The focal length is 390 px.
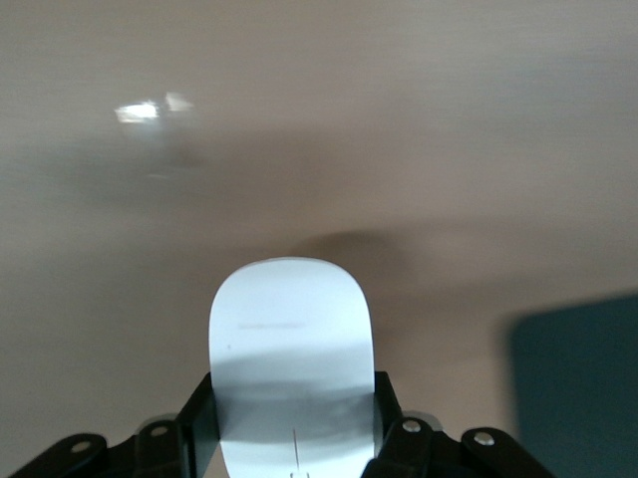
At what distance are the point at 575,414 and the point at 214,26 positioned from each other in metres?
0.245

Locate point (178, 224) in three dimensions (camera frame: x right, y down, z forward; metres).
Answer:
(-0.062, -0.008, 0.167)

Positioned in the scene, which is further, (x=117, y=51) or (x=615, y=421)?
(x=615, y=421)

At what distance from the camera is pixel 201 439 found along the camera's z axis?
128 mm

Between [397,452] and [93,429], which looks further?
[93,429]

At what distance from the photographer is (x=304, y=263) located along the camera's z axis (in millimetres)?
136

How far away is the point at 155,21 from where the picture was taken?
144 millimetres

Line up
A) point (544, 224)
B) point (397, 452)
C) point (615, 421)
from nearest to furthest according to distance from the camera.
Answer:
point (397, 452)
point (544, 224)
point (615, 421)

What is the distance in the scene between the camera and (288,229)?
16.8 cm

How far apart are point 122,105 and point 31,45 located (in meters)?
0.038

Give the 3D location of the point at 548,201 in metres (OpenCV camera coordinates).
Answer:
(0.096, -0.018, 0.163)

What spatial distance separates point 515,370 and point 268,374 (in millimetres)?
125

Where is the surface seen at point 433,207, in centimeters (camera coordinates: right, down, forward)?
(4.7, -1.5, 16.4)

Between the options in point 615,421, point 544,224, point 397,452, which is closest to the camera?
point 397,452

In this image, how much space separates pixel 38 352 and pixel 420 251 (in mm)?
189

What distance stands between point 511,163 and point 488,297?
60 millimetres

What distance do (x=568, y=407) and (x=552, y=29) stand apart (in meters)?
0.176

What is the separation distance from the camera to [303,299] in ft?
0.449

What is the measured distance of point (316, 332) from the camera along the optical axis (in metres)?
0.138

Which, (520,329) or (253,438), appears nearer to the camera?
(253,438)

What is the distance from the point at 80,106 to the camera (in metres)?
0.153

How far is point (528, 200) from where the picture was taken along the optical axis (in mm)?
163

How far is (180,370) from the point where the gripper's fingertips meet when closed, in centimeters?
6.4

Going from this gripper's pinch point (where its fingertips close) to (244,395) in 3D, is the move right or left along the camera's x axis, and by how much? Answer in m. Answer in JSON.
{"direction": "left", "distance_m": 0.018}

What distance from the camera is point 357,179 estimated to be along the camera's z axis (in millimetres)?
161

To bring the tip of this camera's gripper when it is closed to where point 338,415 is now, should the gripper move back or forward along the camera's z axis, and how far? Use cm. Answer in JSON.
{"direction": "back", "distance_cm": 2.2}

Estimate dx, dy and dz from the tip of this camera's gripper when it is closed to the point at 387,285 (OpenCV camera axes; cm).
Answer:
(4.0, -4.3, 1.1)
